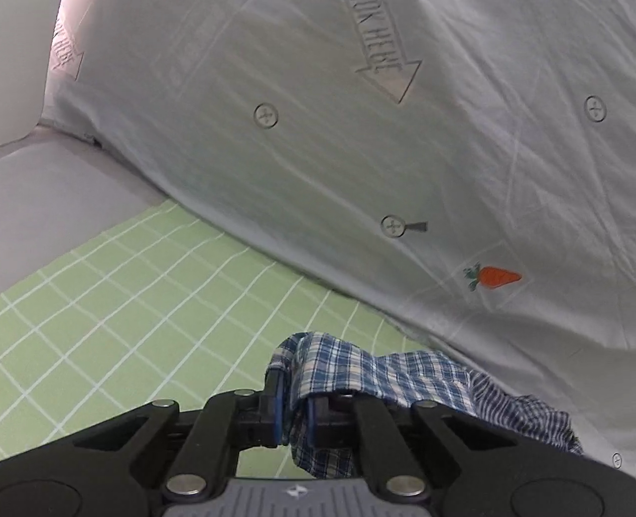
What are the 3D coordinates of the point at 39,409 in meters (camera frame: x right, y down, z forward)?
(-0.196, 0.104, 0.192)

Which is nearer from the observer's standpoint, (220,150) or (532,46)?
(532,46)

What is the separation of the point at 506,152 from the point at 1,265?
508 mm

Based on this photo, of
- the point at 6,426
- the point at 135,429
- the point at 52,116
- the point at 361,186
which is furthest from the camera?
the point at 52,116

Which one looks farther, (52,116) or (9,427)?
(52,116)

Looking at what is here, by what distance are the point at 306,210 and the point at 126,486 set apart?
0.388 metres

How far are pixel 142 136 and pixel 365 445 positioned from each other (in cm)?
49.9

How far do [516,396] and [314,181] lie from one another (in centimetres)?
40.5

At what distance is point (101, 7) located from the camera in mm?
382

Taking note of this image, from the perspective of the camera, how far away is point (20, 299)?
0.247 metres

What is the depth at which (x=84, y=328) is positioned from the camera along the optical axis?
26.2 cm

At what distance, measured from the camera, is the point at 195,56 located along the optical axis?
381 mm

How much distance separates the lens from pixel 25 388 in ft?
0.644

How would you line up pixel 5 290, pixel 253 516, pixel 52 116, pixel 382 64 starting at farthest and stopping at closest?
pixel 52 116, pixel 382 64, pixel 5 290, pixel 253 516

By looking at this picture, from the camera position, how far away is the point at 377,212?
0.403 m

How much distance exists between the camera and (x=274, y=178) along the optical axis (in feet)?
1.369

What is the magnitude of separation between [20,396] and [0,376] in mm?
25

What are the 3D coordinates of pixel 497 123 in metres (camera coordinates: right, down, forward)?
(0.179, -0.136, 0.322)

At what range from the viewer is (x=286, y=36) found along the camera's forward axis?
13.38 inches

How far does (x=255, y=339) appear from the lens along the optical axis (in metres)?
0.341

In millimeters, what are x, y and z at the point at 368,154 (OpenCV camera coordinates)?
(53, -108, 374)

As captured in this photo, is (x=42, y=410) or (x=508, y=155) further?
(x=508, y=155)

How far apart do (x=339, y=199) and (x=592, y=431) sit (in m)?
0.543
